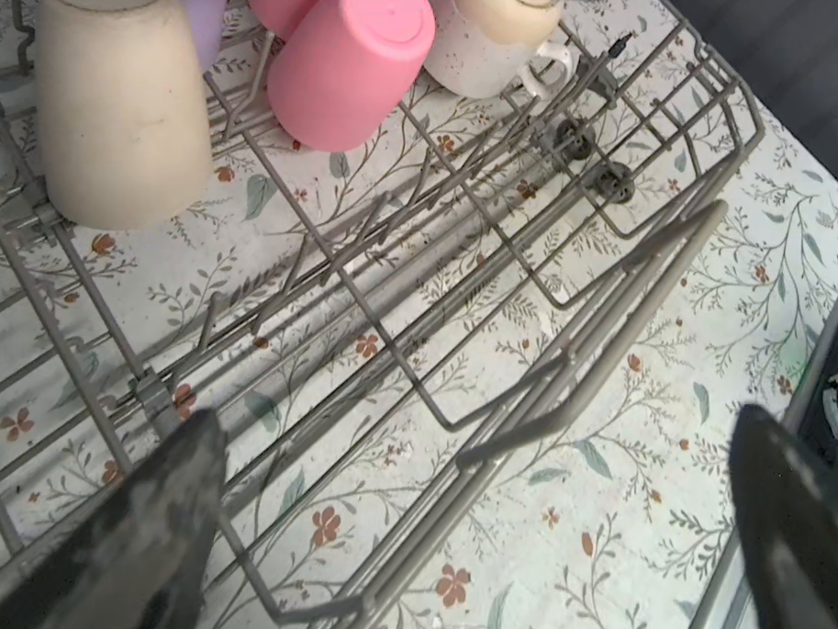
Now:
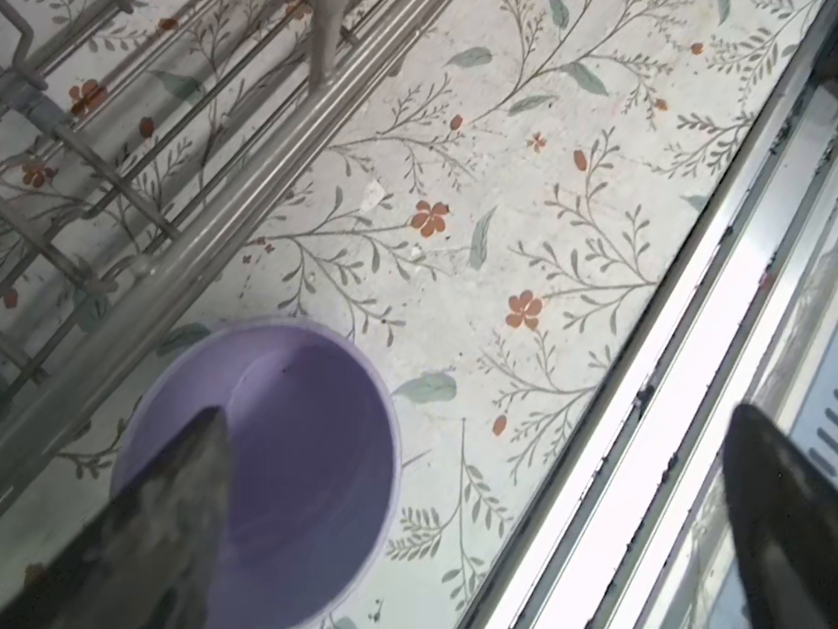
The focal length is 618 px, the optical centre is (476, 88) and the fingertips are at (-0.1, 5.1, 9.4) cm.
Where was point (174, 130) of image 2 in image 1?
[247, 448]
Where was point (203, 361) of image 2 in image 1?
out of view
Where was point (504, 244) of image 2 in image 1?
[516, 628]
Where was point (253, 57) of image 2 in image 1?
[322, 385]
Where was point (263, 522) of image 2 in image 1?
out of view
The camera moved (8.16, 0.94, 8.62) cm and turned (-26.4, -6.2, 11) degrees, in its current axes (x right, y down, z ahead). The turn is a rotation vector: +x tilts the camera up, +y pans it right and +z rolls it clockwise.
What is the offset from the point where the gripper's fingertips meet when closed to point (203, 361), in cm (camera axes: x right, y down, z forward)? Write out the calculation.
In image 1: out of view, so can't triangulate
Depth by eye ≈ 19.5 cm
Right of the camera ≈ -8.6 cm
Down from the camera ≈ 8.0 cm
Offset = (right, down, depth) - fingertips = (-8.6, 8.0, 19.5) - (-0.1, 5.1, 9.4) = (-8.5, 2.9, 10.1) cm
If I closed now, would that point be between the fingertips? no
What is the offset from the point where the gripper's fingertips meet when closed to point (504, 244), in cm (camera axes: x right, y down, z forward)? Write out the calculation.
In image 1: (516, 628)
Lens distortion: small
Corrected for the turn = (516, 628) rotated by (26.4, 6.2, -11) degrees = (626, 238)
Shift in x = 626 - 504 = 122 px
Pixels from centre = 626 - 476 = 150 px
Depth = (focal length · move right - pixels from centre · move ahead) / shift = (618 · 8.16 - 150 · 8.62) / 122 = (5042.88 - 1293) / 122 = 3749.88 / 122 = 30.7 cm
Right of the camera ≈ 1.4 cm
Down from the camera ≈ 7.2 cm
Offset = (right, down, depth) - fingertips = (1.4, 7.2, 30.7) - (-0.1, 5.1, 9.4) = (1.5, 2.1, 21.3) cm
If I closed now, would that point be between the fingertips? no
